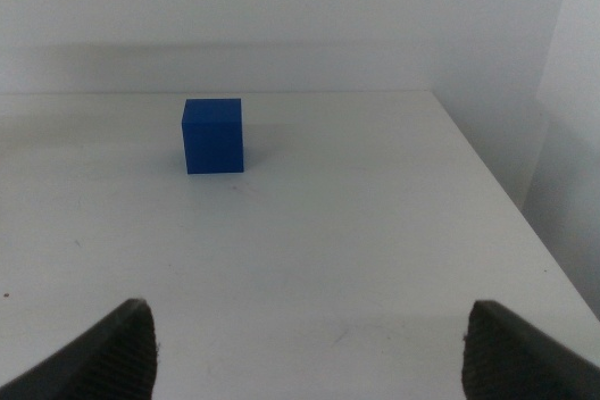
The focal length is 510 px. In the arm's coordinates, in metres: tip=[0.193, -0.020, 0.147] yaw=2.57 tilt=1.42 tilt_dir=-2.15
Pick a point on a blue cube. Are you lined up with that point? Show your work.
Blue cube: at (215, 135)
Going straight down, the gripper lands: below the image
Offset right in the image ≈ -0.066 m
Offset up in the image ≈ 0.331 m
Image right, in the arm's axes = (cos(yaw), sin(yaw)) = (cos(2.57), sin(2.57)) = (-0.841, 0.541)
Image up, in the arm's axes = (-sin(yaw), cos(yaw)) = (-0.541, -0.841)
Move = offset right × image right + offset up × image up = -0.066 × (-0.841, 0.541) + 0.331 × (-0.541, -0.841) = (-0.124, -0.314) m
Goal = tip + move = (0.193, -0.020) + (-0.124, -0.314) = (0.069, -0.334) m
Distance to move = √((-0.124)² + (-0.314)²) = 0.338 m
Lined up (within 0.02 m)? 0.338 ≥ 0.02, so no
